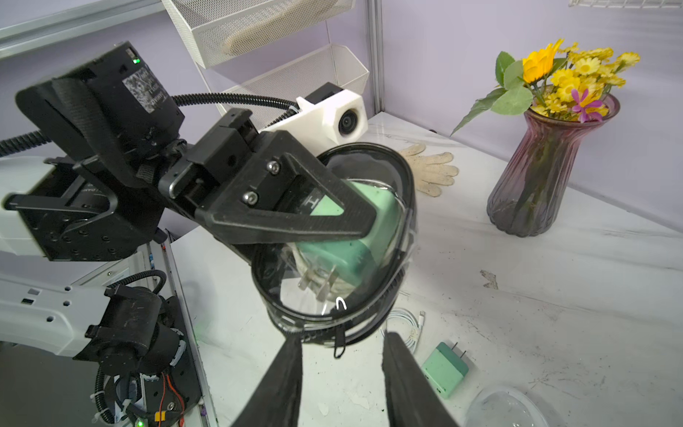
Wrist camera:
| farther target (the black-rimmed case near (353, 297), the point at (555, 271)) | The point at (555, 271). |
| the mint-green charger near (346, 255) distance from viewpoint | 4.4 inches. |
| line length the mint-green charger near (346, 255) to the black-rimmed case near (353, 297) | 0.7 inches. |
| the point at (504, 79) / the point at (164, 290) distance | 26.3 inches. |
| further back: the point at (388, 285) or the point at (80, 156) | The point at (80, 156). |
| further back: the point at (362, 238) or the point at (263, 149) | The point at (263, 149). |
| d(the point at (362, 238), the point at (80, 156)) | 7.6 inches. |
